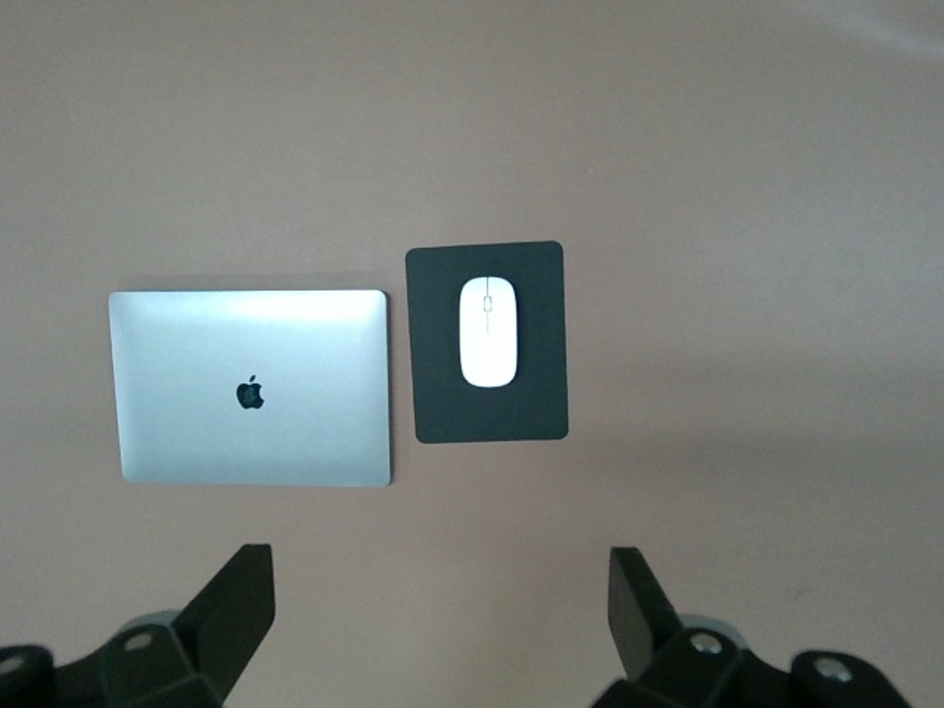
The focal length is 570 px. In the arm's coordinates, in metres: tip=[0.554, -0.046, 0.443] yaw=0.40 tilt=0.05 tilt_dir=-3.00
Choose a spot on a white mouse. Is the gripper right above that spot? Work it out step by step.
White mouse: at (487, 301)
Where the gripper would land: (488, 388)
Error right in the image ≈ 0.001 m
Error up in the image ≈ 0.090 m
Image right, in the arm's axes = (cos(yaw), sin(yaw)) = (cos(0.40), sin(0.40)) = (0.921, 0.389)
Image up, in the arm's axes = (-sin(yaw), cos(yaw)) = (-0.389, 0.921)
Move = error right × image right + error up × image up = 0.001 × (0.921, 0.389) + 0.090 × (-0.389, 0.921) = (-0.034, 0.083) m
New position = tip + move = (0.554, -0.046) + (-0.034, 0.083) = (0.520, 0.037) m
Distance to move = √((-0.034)² + 0.083²) = 0.090 m
Lined up (within 0.02 m)? 0.090 ≥ 0.02, so no
